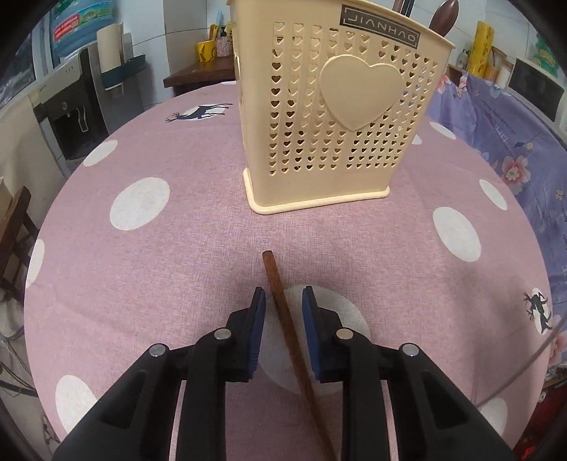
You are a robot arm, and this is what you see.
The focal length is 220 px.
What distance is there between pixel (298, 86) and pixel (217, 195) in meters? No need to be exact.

0.12

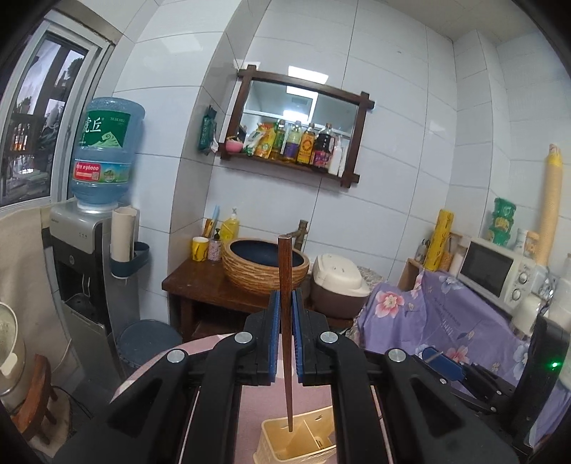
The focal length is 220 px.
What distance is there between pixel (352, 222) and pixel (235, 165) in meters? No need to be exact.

0.72

